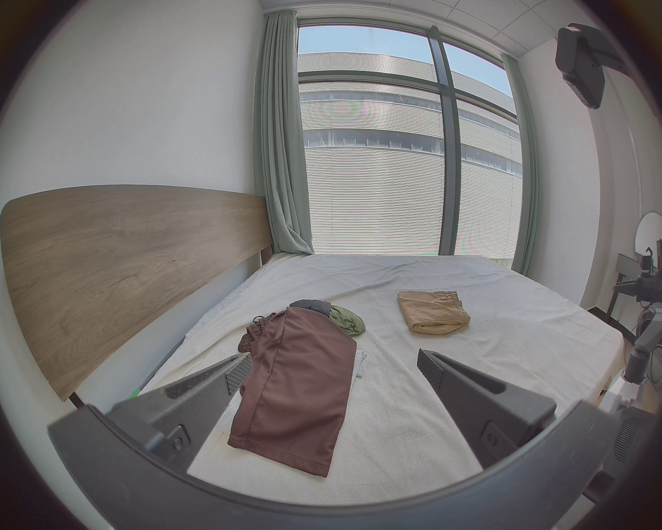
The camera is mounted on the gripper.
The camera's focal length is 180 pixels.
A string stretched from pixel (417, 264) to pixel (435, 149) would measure 1.129 m.
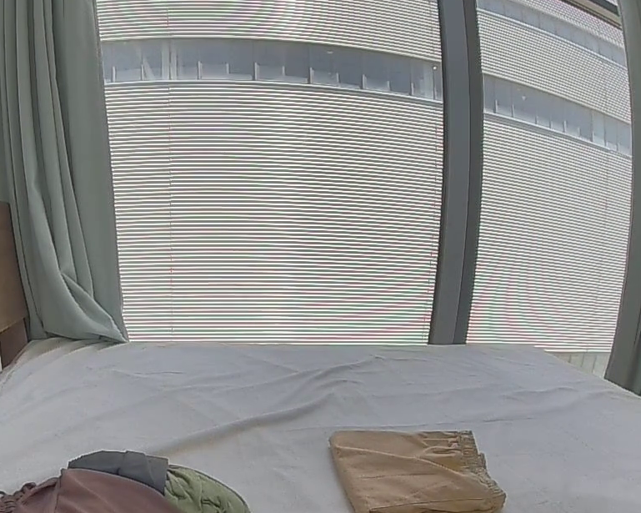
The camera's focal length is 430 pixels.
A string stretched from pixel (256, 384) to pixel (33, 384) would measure 0.555 m.
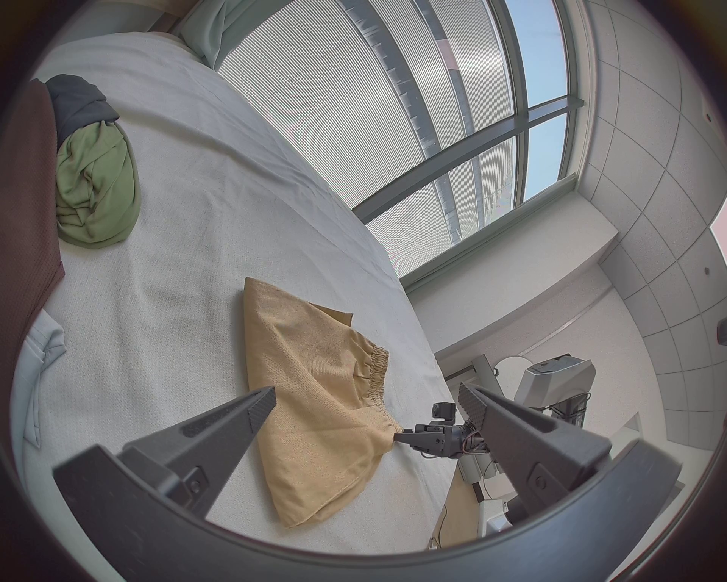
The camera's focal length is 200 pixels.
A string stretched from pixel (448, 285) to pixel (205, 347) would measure 2.191 m.
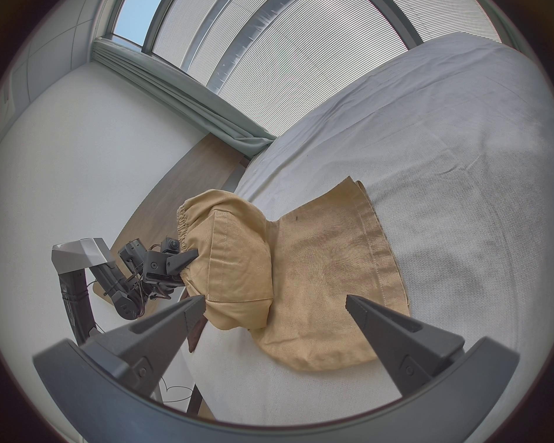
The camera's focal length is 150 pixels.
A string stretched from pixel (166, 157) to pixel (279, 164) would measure 0.930 m.
